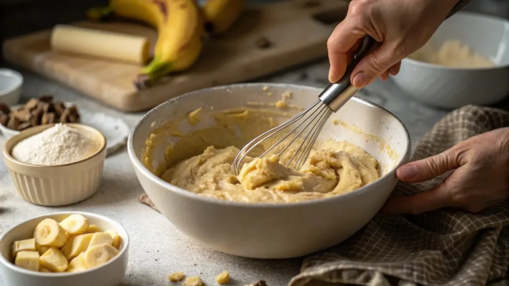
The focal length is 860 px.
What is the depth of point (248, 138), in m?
0.944
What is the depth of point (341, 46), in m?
0.820
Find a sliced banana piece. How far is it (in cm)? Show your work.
Location: (49, 233)
Edges: (35, 228), (67, 240)
Span in the image = sqrt((67 - 35)^2 + (240 - 228)^2) = 34 px
Physical span: about 3.0 cm
Depth = focal length * physical span / span in the image = 860 * 3.0 / 34 = 75.9 cm
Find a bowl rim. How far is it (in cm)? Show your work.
Location: (251, 204)
Edges: (127, 149), (408, 154)
Span in the image = sqrt((408 - 127)^2 + (154 - 149)^2) = 281 px
Physical span: about 23.9 cm
Depth = focal length * physical span / span in the image = 860 * 23.9 / 281 = 73.1 cm
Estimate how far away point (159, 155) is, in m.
0.875
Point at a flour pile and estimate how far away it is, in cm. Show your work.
Location: (55, 146)
Edges: (13, 151), (98, 142)
Span in the image = sqrt((98 - 13)^2 + (151 - 142)^2) = 85 px
Physical span: about 8.8 cm
Depth = focal length * physical span / span in the image = 860 * 8.8 / 85 = 89.0 cm
